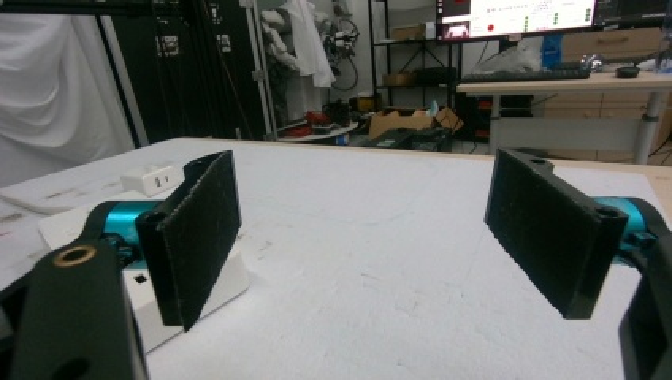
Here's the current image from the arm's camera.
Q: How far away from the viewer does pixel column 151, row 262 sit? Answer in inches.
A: 2.8 in.
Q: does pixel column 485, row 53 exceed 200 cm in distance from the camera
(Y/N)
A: Y.
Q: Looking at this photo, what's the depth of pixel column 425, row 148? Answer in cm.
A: 172.6 cm.
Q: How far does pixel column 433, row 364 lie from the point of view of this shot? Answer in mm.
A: 168 mm.
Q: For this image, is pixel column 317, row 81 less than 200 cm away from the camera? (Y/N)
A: N.
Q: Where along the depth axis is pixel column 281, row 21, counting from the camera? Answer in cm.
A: 275.6 cm.
